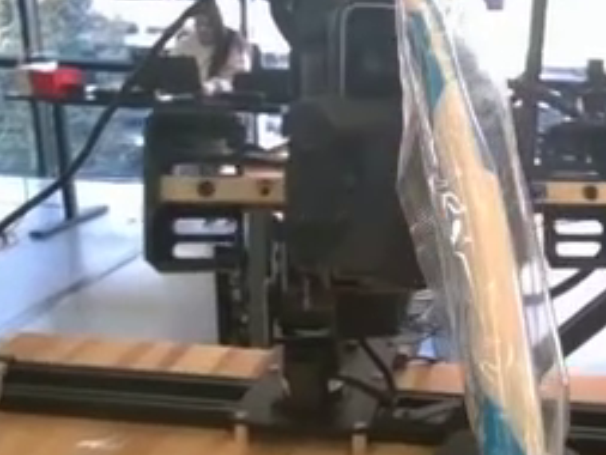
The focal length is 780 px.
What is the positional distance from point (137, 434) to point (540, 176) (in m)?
0.525

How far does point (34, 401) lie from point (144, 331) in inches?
97.19

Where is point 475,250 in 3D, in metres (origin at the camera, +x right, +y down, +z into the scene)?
(0.022, 0.003, 0.097)

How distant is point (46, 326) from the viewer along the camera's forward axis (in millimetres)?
3289

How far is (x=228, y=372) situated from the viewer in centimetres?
82.6

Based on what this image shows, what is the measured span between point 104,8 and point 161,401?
4.412 m

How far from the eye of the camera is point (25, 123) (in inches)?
198.84

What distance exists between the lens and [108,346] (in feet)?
3.026

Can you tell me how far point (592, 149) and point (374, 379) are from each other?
0.467 m

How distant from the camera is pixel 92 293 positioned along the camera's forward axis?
367.6 cm

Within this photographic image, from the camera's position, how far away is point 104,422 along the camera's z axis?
2.440 ft

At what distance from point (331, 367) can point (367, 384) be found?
43 mm

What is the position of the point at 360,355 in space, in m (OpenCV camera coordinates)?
(0.056, 0.124, 0.746)

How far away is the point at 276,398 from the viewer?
0.725 m

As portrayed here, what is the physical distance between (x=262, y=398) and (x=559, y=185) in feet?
1.585

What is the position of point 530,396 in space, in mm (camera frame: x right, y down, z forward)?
(27, 20, 87)

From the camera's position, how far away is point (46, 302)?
3547mm

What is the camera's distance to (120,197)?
5027 millimetres
